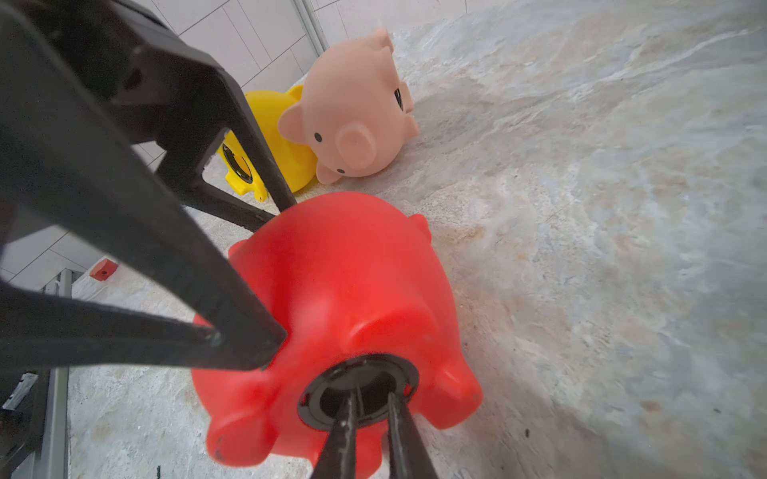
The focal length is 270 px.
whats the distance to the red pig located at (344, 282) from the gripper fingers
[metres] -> 0.044
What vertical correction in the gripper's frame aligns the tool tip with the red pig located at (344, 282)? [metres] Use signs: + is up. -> 0.041
